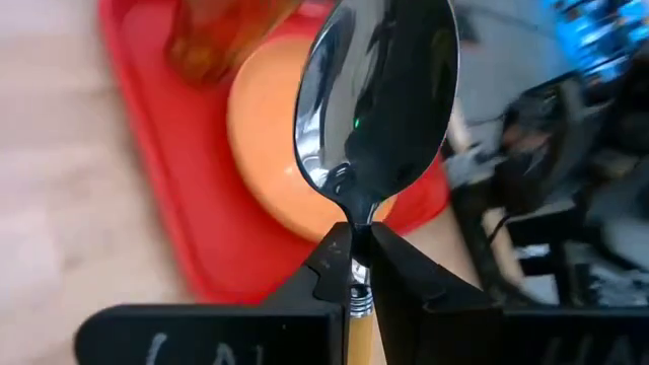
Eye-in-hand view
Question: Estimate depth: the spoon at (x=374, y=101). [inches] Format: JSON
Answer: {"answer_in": 4.1}

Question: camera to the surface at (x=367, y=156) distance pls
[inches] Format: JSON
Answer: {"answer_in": 4.2}

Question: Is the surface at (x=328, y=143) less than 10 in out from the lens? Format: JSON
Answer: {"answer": true}

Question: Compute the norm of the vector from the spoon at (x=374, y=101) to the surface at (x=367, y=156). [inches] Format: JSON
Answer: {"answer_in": 0.7}

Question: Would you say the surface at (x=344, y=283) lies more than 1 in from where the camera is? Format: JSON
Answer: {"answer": true}

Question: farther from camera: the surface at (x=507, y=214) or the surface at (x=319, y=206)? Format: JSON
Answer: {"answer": "surface at (x=507, y=214)"}

